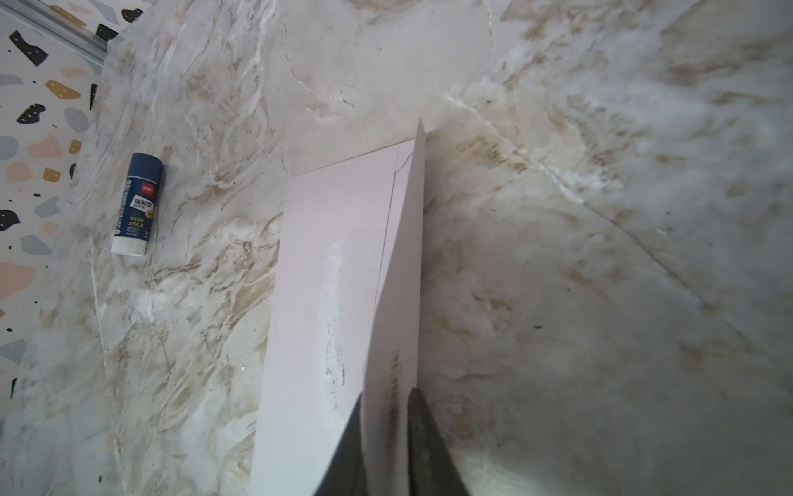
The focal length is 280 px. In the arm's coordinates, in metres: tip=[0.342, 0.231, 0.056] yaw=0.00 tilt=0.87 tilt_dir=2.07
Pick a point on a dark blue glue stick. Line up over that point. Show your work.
Dark blue glue stick: pixel (137, 203)
Going straight down, the gripper lands at: (429, 384)
Gap right in the picture ≈ -0.295 m
Gap up in the picture ≈ 0.136 m
Picture right, in the arm's axes = (cos(yaw), sin(yaw)) = (cos(0.00), sin(0.00)) = (1.000, 0.000)
Picture up, in the arm's axes = (-sin(yaw), cos(yaw)) = (0.000, 1.000)
Move = gap right × picture right + gap up × picture up = -0.295 × (1.000, 0.000) + 0.136 × (0.000, 1.000) = (-0.295, 0.136) m
Target = tip + move = (0.342, 0.231) + (-0.295, 0.136) = (0.047, 0.367) m
Length of the move = √((-0.295)² + 0.136²) = 0.325 m
Lined up to begin with (within 0.02 m)? 0.325 ≥ 0.02, so no
